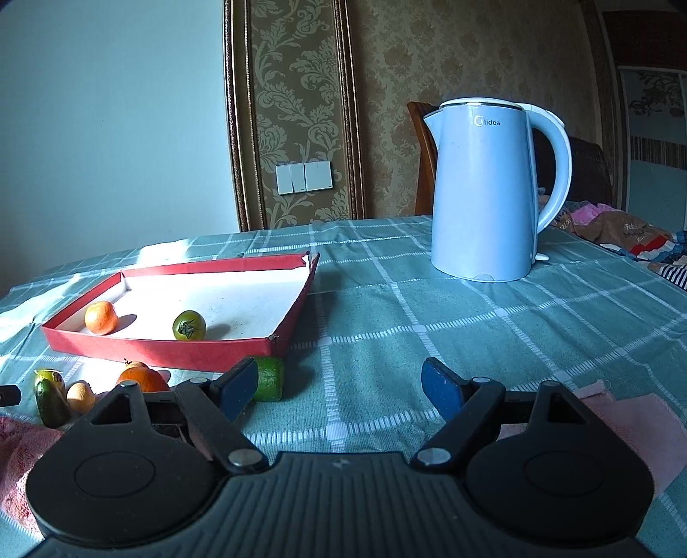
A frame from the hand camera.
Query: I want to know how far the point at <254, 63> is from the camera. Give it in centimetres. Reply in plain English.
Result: Looking through the camera, the point at <254, 63> is about 76.1 cm away.
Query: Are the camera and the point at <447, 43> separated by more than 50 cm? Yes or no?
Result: yes
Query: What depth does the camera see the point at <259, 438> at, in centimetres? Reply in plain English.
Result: Relative to the camera, the point at <259, 438> sits at a depth of 18.2 cm.
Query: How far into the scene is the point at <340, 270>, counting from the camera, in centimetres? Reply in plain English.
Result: The z-distance from the camera to the point at <340, 270> is 44.5 cm.
